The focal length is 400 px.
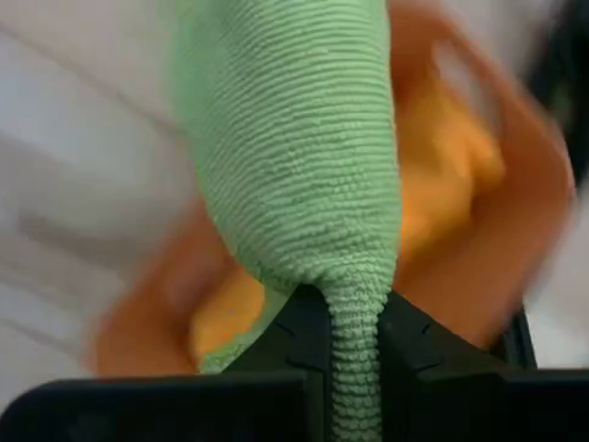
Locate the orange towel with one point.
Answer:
(447, 172)

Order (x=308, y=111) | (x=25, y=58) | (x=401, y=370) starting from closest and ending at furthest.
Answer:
(x=401, y=370) < (x=308, y=111) < (x=25, y=58)

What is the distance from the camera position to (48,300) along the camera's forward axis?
0.217 metres

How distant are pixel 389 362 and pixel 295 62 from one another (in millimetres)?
63

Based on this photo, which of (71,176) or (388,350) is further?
(71,176)

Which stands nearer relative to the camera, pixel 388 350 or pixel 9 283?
pixel 388 350

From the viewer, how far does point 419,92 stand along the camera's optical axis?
22.5 centimetres

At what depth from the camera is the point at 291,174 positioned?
0.279 ft

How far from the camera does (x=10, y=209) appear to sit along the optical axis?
0.681 ft

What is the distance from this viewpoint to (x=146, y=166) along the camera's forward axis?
8.59 inches

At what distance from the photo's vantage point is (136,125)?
21.4 centimetres

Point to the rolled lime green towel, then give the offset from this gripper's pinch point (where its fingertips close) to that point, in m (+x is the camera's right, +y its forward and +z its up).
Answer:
(288,149), offset (-0.016, -0.024, 0.034)

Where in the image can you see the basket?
[534,208]

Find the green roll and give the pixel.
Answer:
(352, 332)

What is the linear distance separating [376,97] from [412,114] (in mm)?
150

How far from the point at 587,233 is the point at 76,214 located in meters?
0.339

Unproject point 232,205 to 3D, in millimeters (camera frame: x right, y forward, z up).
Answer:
(-14, 95, 4)

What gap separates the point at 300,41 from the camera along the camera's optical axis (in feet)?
0.277

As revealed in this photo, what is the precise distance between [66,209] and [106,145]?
3.9 cm

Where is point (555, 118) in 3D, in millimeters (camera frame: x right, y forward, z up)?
(173, 255, 68)

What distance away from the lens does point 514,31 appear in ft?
0.827
